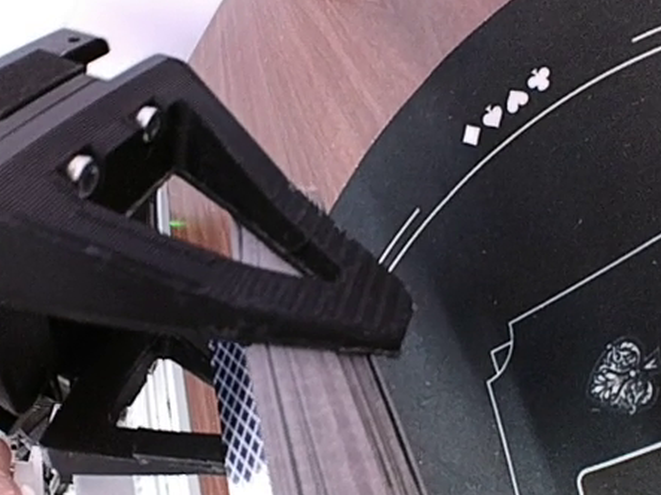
<question>What's the camera depth reading for point 388,140 in metres?</question>
<answer>around 0.212 m</answer>
<question>Please compare point 551,349 and point 100,270 and say which is nearer to the camera.</question>
<answer>point 100,270</answer>
<question>Depth estimate for point 112,306, please. Answer in metres.</question>
<answer>around 0.076 m</answer>
